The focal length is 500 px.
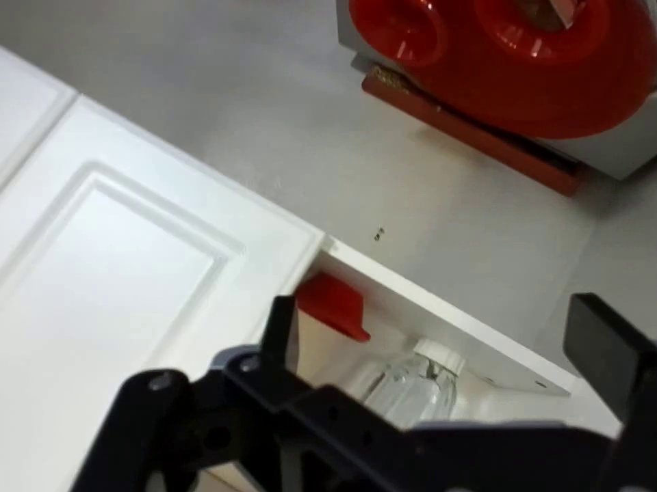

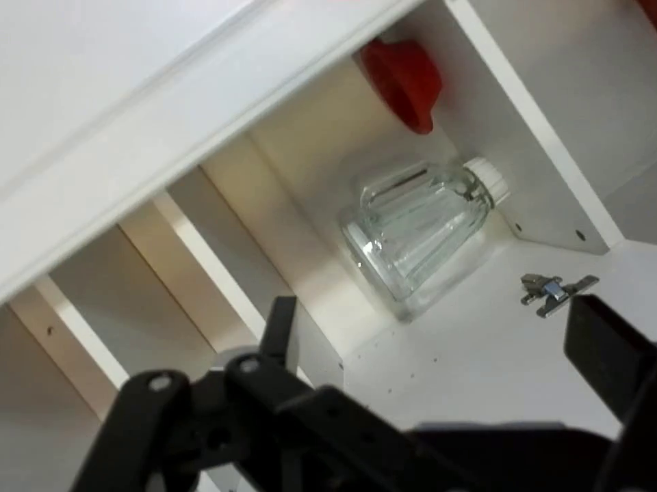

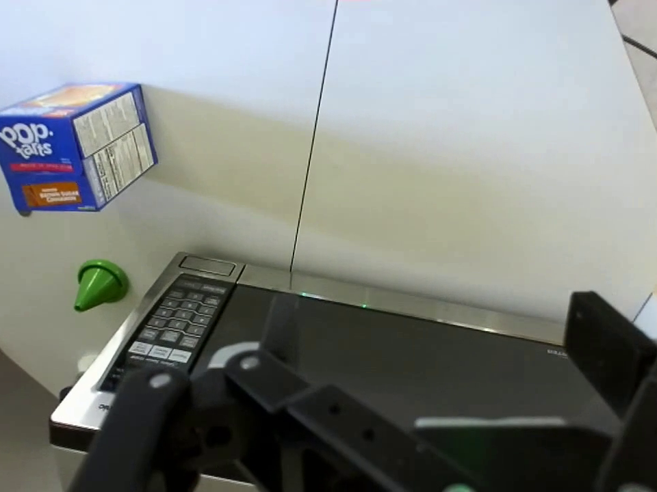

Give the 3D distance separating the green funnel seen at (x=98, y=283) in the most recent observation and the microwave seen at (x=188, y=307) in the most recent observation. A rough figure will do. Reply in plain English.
It comes to 223 millimetres.

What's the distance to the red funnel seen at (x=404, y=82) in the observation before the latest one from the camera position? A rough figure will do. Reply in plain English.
The camera is 600 millimetres from the red funnel seen at (x=404, y=82) in the observation before the latest one.

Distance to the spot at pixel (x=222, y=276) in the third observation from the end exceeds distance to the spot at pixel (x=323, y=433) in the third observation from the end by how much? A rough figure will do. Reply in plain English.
Around 447 millimetres, I think.

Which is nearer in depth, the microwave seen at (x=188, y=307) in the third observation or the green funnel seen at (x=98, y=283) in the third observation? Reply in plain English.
The nearer one is the microwave.

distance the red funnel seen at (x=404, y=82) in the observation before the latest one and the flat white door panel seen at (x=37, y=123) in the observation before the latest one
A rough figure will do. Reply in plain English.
Roughly 392 millimetres in a straight line.

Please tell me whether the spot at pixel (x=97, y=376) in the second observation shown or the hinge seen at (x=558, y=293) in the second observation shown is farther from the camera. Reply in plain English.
The spot at pixel (x=97, y=376) in the second observation shown, by depth.

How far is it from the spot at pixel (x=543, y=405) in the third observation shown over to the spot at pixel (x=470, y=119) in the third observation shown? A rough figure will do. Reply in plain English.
approx 317 millimetres

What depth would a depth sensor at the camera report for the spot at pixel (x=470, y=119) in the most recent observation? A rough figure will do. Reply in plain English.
Its depth is about 544 millimetres.

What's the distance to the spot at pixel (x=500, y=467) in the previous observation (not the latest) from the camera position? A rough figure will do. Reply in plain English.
Depth: 85 millimetres.

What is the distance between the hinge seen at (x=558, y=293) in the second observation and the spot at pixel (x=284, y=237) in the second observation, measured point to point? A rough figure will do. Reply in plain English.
I get 424 millimetres.

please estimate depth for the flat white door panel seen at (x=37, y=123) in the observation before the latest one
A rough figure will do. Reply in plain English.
It's 480 millimetres away.

